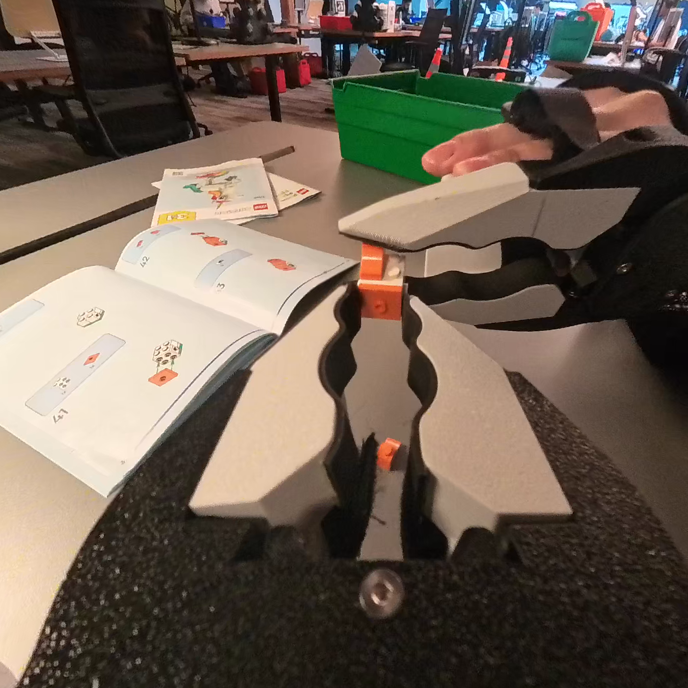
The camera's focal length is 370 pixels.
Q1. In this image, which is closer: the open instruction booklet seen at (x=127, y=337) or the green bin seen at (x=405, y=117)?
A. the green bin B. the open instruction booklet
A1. B.

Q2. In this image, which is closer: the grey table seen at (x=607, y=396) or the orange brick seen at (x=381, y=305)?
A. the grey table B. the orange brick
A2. B.

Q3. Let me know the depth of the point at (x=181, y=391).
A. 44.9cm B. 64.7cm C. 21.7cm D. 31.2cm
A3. C.

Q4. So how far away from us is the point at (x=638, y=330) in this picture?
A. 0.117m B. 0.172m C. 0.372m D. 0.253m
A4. D.

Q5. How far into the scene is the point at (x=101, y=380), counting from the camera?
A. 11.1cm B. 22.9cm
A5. B.

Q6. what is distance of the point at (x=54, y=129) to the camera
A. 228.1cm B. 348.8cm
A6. B.

